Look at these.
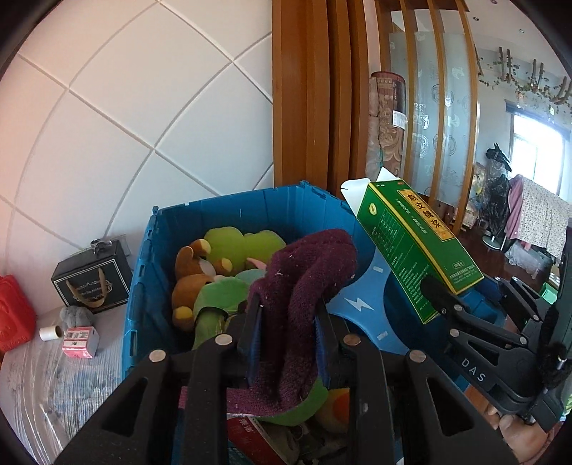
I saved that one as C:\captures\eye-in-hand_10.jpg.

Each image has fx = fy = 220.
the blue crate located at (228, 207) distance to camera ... 53cm
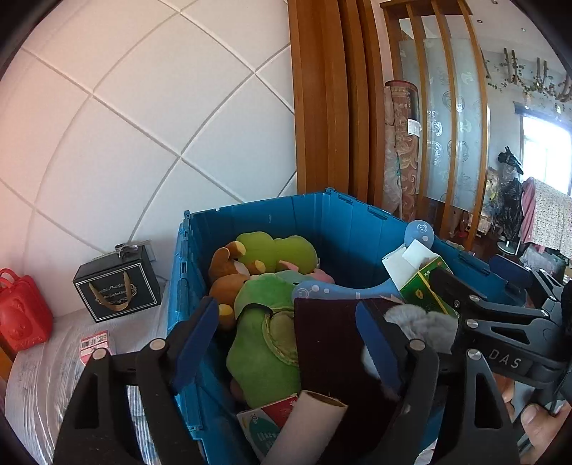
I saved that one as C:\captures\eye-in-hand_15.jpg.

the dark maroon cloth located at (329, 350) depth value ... 21cm
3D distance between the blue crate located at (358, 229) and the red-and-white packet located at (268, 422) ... 44cm
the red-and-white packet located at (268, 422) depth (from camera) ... 15cm
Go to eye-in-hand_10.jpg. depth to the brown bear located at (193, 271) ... 36cm
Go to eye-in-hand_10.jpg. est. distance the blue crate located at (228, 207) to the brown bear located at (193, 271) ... 22cm
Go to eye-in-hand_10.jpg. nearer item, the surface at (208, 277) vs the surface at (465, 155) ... the surface at (208, 277)
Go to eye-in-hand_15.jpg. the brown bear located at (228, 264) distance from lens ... 39cm
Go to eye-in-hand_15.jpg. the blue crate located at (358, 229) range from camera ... 50cm
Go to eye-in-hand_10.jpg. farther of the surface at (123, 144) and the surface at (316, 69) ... the surface at (316, 69)
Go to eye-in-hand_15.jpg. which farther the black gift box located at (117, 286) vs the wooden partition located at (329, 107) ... the wooden partition
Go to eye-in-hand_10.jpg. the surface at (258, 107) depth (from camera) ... 72cm
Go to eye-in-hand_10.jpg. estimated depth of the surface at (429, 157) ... 108cm
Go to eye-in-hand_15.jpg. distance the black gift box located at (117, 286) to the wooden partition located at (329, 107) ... 96cm
